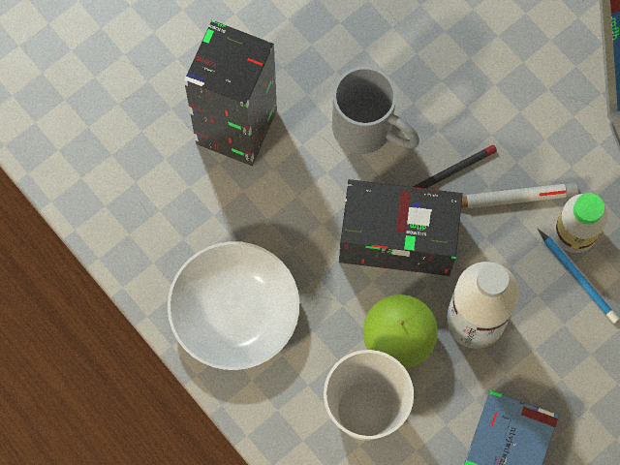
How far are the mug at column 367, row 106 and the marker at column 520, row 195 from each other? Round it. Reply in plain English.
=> About 0.2 metres.
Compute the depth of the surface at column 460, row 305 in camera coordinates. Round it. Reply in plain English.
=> 1.7 metres or so.
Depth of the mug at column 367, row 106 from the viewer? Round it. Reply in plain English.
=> Maybe 1.8 metres.
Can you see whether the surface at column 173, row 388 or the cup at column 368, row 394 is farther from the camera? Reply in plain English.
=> The surface at column 173, row 388 is farther.
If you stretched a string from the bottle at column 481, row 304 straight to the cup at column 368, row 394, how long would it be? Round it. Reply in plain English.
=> Around 0.2 metres.
